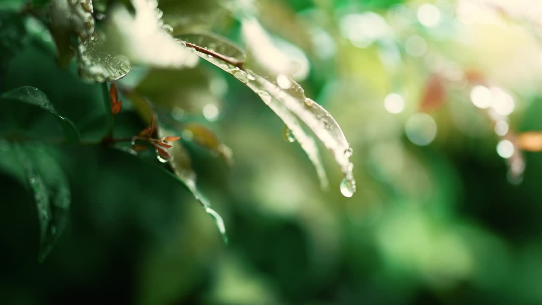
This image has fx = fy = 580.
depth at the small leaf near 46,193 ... 16.2 cm
